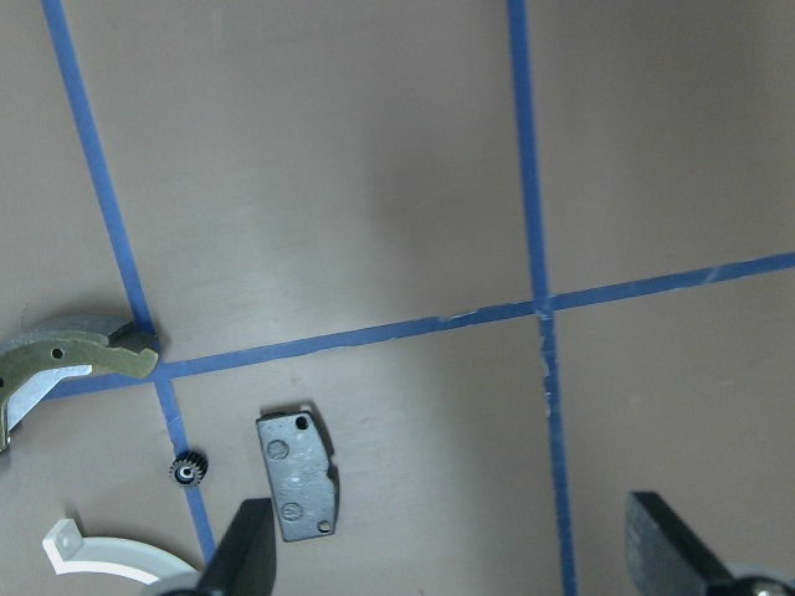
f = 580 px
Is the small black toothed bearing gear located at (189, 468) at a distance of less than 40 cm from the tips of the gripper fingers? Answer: yep
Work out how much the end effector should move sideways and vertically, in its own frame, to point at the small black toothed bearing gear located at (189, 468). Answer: 14.7 cm to the left / 7.2 cm down
